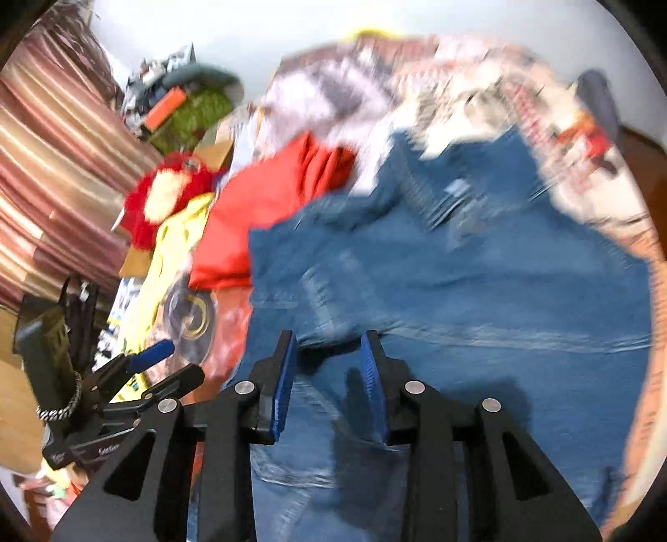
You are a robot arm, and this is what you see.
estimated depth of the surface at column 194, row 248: 42 cm
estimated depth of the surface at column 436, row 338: 18 cm
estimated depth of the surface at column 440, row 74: 37 cm
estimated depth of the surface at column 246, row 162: 52 cm
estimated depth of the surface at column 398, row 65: 43 cm
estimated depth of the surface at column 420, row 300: 20 cm
